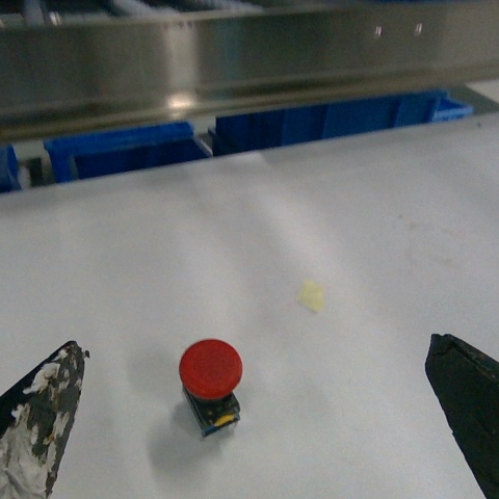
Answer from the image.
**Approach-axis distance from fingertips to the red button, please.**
~10.8 centimetres.

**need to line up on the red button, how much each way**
1.6 centimetres to the left; 11.0 centimetres down.

